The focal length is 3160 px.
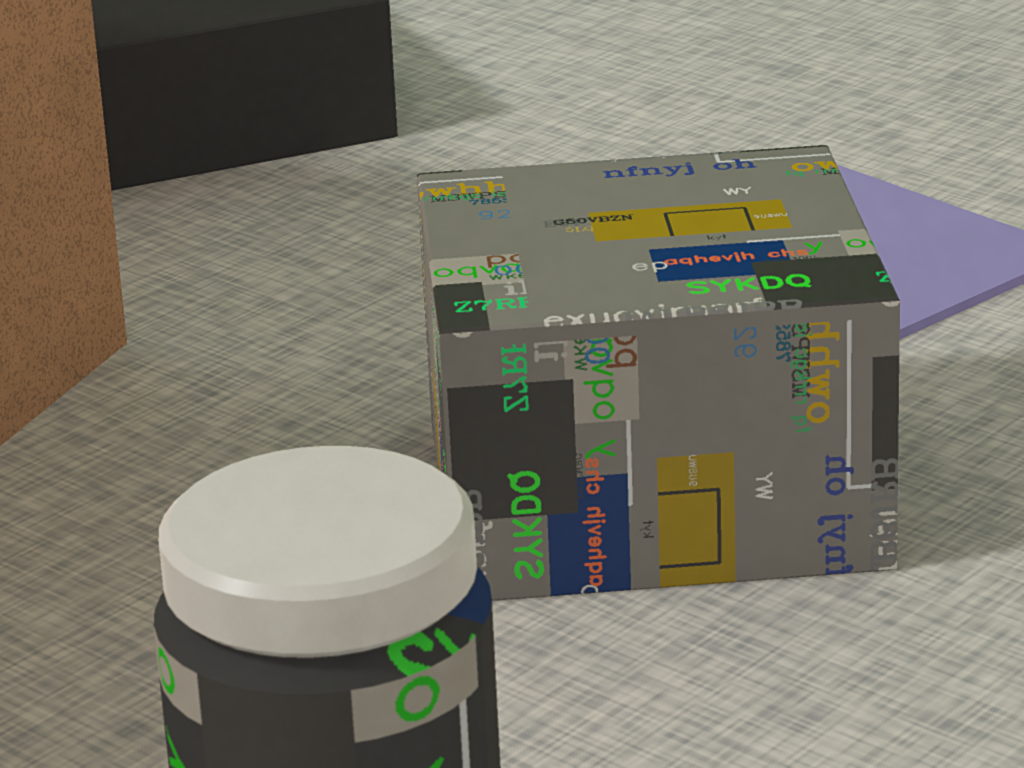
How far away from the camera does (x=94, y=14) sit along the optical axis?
40.71 inches

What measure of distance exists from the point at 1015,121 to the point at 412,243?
0.21 meters

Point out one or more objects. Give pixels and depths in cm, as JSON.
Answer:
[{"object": "box", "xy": [662, 370], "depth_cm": 75.1}]

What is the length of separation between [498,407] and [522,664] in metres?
0.06

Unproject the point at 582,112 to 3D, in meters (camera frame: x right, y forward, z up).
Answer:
(0.024, 1.072, 0.092)

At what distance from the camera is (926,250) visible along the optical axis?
37.30 inches

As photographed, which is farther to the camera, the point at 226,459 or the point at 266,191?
the point at 266,191

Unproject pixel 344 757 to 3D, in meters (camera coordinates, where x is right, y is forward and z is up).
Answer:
(-0.031, 0.580, -0.069)

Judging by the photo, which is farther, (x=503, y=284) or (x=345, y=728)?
(x=503, y=284)

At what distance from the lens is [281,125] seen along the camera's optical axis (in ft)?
3.41

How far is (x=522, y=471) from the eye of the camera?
0.76m

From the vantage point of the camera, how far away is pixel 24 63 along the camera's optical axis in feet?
2.78

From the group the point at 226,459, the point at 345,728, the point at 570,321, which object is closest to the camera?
the point at 345,728

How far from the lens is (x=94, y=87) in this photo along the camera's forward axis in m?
0.88

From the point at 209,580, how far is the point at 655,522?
21.3 cm

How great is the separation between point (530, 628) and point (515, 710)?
0.04 m

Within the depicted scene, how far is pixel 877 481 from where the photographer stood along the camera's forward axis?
768mm

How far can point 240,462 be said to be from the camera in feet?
2.02
